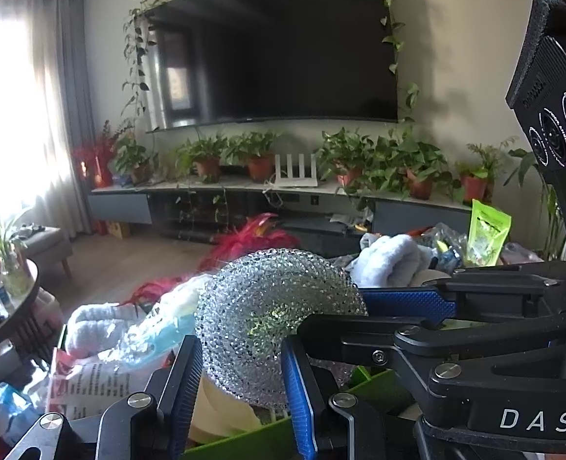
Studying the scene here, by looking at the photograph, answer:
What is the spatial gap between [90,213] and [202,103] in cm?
136.4

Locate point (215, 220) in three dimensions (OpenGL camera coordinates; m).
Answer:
(-0.398, 0.059, -1.750)

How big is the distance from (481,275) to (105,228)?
2625 millimetres

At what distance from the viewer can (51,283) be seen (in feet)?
4.86

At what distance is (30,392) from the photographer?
0.39 metres

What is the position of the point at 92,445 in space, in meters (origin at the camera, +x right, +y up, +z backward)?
(-0.047, -0.054, -0.051)

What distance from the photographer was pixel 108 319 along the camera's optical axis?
0.737 feet

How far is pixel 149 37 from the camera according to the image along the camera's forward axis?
164.5 cm

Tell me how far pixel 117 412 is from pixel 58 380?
164mm

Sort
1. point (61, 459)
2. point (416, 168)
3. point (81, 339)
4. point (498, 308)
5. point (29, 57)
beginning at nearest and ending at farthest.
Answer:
point (61, 459) < point (498, 308) < point (81, 339) < point (416, 168) < point (29, 57)

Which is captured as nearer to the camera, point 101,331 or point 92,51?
point 101,331

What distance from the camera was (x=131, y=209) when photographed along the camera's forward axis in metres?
1.92

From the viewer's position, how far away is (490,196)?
4.112 feet

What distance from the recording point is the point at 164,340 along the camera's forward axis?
7.72 inches

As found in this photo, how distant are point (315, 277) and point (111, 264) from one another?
1.97m

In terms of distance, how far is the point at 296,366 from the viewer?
3.55 inches

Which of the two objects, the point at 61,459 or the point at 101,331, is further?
the point at 101,331

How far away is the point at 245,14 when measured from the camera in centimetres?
139.3

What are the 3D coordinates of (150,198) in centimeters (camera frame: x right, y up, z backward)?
(-85.1, 21.8, -183.4)

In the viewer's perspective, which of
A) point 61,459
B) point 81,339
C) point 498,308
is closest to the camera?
point 61,459

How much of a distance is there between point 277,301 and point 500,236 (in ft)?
2.41

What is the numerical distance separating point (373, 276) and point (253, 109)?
1.54 meters
